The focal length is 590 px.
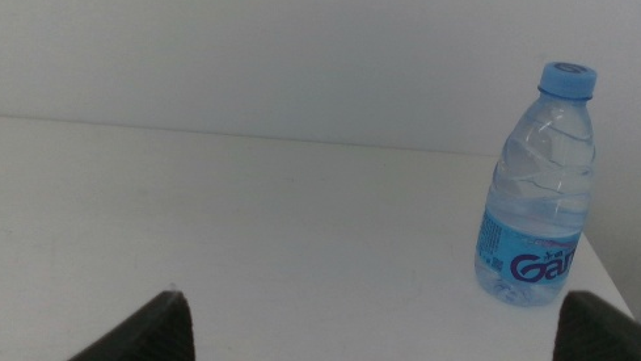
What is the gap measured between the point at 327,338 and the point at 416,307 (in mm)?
71

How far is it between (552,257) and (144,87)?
436 mm

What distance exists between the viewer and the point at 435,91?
601 mm

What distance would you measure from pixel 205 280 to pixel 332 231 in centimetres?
11.7

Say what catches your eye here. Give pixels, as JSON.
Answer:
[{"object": "clear water bottle", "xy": [540, 191]}]

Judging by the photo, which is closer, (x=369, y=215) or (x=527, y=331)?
(x=527, y=331)

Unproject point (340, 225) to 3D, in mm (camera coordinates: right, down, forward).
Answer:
(16, 37, 494)

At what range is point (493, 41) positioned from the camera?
57.2 cm

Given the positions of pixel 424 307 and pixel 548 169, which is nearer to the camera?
pixel 548 169

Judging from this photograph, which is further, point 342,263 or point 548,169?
point 342,263

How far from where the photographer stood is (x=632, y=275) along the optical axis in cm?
65.7

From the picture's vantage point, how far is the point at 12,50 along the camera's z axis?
24.10 inches

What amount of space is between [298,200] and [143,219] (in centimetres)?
13.2

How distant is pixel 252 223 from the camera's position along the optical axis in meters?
0.487

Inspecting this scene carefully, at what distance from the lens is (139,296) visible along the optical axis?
0.396 meters

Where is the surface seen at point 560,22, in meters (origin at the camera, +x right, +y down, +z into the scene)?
(0.228, -0.149, 0.559)

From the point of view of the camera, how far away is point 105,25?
23.30 inches

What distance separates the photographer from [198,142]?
24.44 inches
